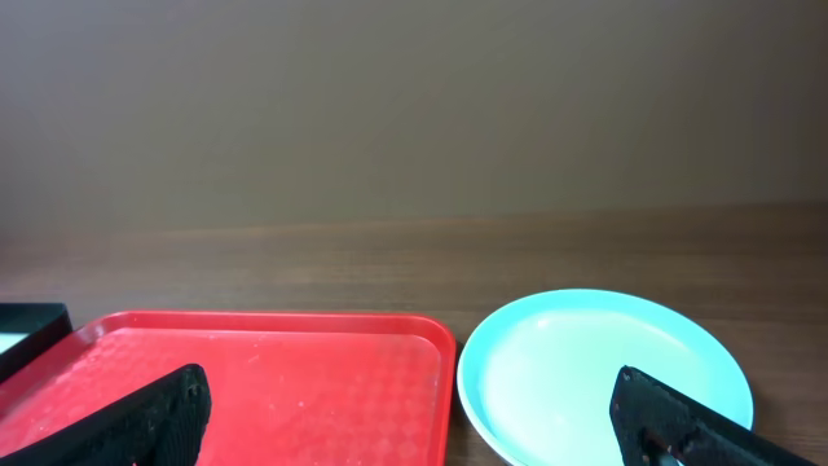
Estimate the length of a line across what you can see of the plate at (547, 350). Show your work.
Real size ~ 18.5 cm
Edge pixels: (458, 377), (745, 377)
Apparent size = 745 - 458 = 287 px
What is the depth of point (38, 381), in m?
0.392
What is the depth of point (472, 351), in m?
0.337
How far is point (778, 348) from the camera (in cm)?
32.7
